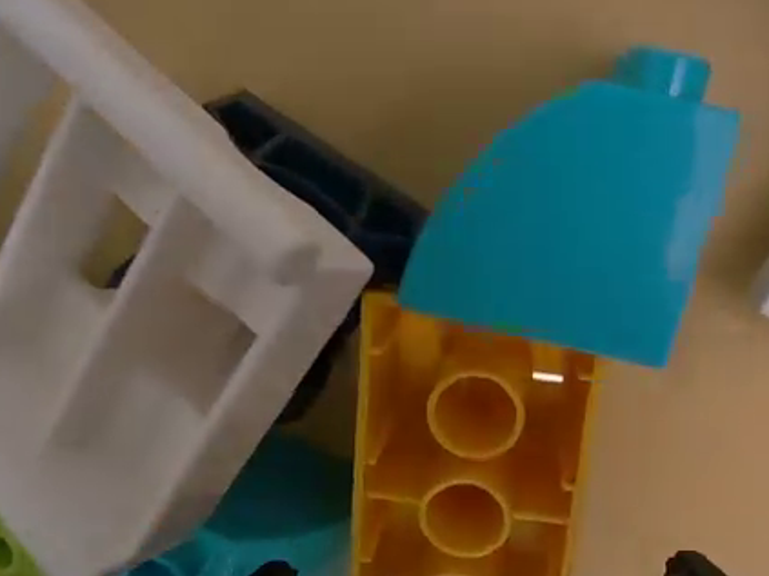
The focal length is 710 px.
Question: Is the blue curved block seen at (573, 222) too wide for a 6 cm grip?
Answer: no

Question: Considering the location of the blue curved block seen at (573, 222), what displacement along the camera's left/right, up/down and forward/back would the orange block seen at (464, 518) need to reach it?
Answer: right by 1.2 cm, up by 3.9 cm and back by 2.8 cm

